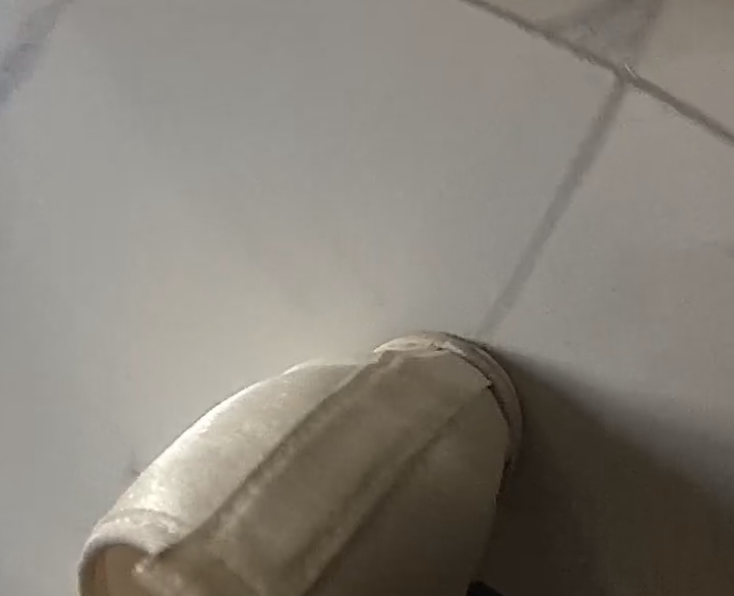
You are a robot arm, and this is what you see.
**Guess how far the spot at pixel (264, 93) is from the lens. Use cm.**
21.1

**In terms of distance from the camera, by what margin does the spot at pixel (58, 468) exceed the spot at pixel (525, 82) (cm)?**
5.5

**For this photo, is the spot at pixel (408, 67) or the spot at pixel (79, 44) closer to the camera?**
spot at pixel (408, 67)

